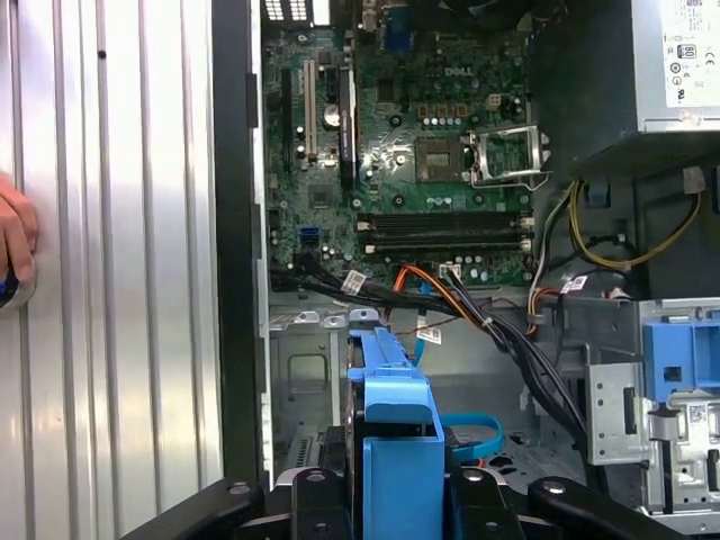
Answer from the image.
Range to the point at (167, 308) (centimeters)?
About 43.1 cm from the camera.

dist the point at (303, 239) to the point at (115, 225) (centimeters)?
Best guess: 18.8 cm.

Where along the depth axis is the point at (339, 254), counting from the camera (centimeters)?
Roughly 41.5 cm from the viewpoint.

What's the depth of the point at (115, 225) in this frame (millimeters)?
Looks like 432 mm.

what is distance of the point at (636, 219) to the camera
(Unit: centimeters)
Around 42.9 cm.

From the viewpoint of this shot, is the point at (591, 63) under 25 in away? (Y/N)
Y

